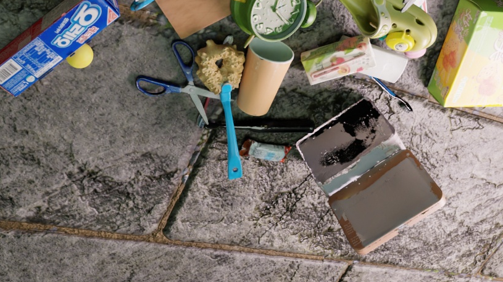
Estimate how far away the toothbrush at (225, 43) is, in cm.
97.6
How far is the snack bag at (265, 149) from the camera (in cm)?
108.7
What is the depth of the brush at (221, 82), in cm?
95.2
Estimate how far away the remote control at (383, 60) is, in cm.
102.7
